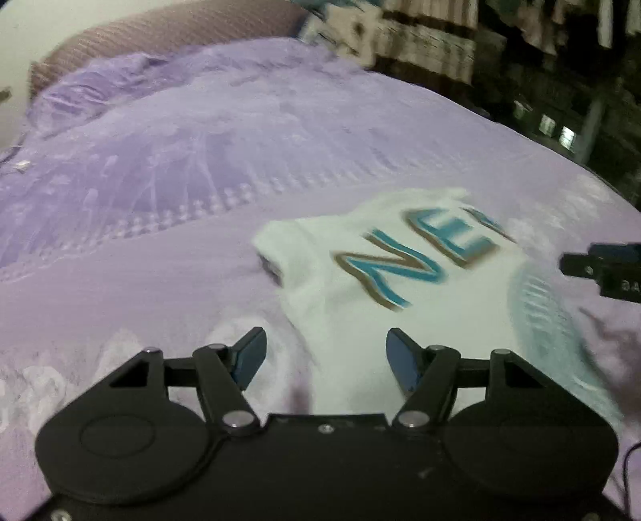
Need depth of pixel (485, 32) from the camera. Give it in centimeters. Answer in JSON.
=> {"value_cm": 117.5}
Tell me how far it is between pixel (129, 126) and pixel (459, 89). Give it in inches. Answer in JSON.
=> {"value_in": 60.7}
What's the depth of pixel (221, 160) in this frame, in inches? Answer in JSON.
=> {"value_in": 16.6}
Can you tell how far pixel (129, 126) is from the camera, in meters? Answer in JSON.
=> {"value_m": 0.611}
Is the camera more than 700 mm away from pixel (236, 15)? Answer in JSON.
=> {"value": true}
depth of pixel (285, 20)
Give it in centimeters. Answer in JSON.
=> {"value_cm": 144.6}
